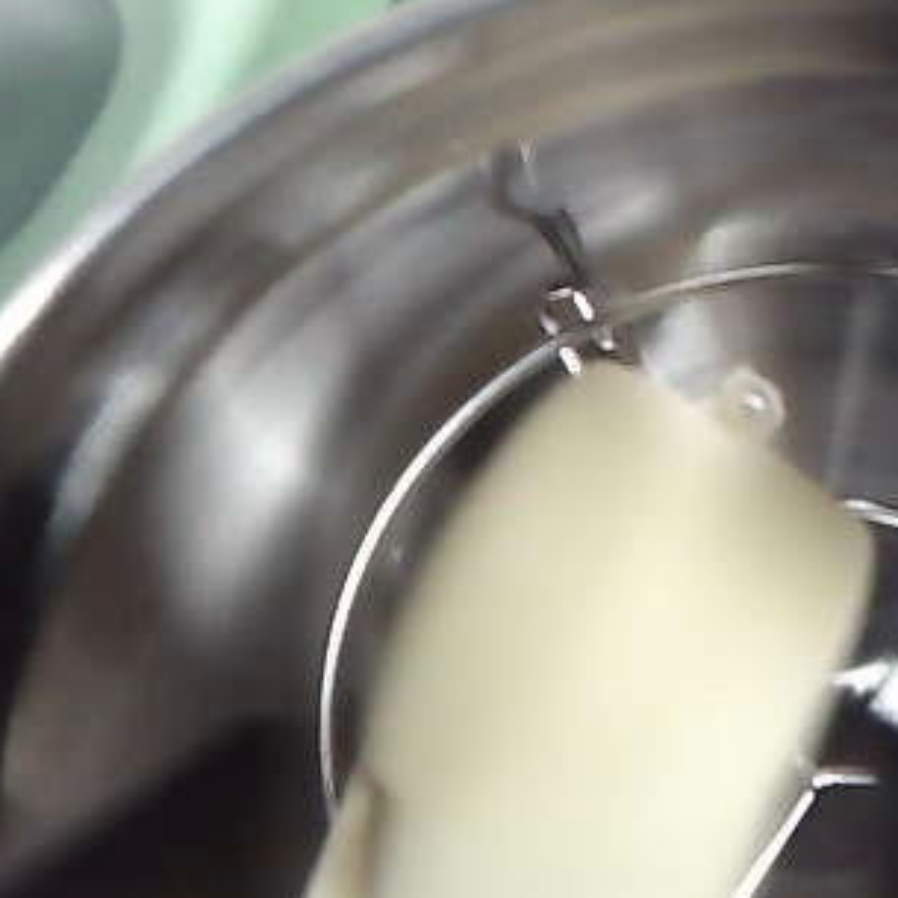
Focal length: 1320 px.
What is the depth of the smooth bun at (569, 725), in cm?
11.0
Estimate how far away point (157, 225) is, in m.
0.084
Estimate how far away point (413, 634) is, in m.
0.110
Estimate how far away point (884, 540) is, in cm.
13.6
